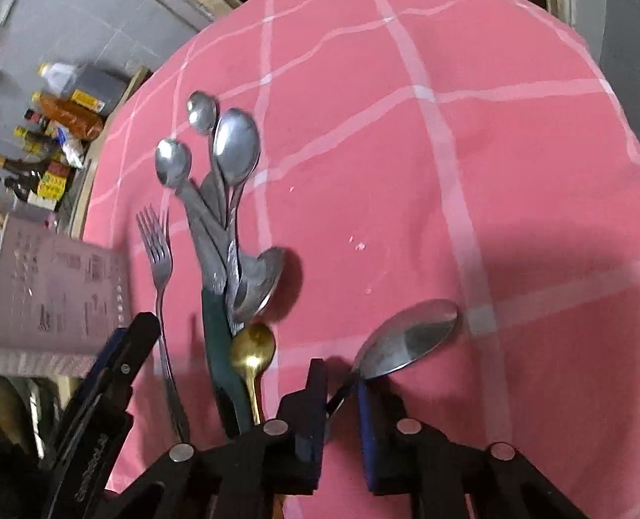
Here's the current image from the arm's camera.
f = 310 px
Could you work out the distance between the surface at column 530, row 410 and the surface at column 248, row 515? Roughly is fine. around 4 inches
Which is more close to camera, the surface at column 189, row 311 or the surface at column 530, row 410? the surface at column 530, row 410
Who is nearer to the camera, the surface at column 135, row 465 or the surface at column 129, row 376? the surface at column 129, row 376
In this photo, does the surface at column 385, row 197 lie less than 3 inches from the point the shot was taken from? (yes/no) no
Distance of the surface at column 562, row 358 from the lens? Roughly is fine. around 3 inches
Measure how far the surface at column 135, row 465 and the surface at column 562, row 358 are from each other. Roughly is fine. around 12 inches
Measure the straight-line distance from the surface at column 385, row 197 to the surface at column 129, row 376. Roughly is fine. around 6 inches
